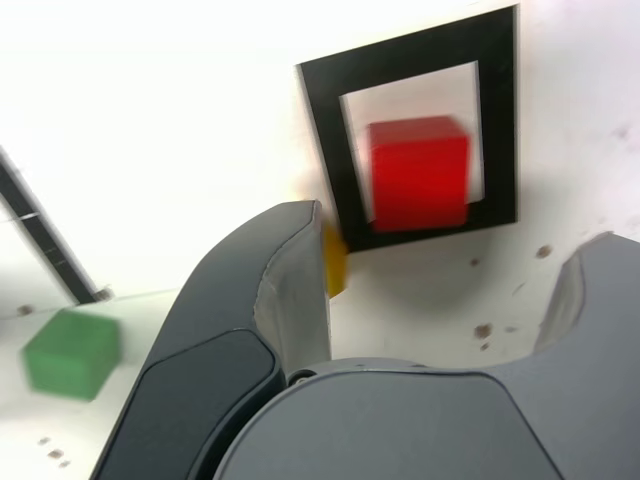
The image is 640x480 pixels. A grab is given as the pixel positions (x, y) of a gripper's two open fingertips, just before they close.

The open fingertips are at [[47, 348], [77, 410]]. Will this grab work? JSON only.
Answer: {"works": false, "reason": "finger_hits_object"}

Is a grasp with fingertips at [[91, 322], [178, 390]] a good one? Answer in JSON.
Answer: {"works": false, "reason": "finger_hits_object"}

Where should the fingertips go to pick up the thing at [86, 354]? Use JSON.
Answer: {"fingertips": [[48, 302], [113, 382]]}

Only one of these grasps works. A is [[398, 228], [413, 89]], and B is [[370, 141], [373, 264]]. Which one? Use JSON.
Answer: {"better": "A", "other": "finger_hits_object"}

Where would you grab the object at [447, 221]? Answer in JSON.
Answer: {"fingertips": [[344, 171], [477, 157]]}

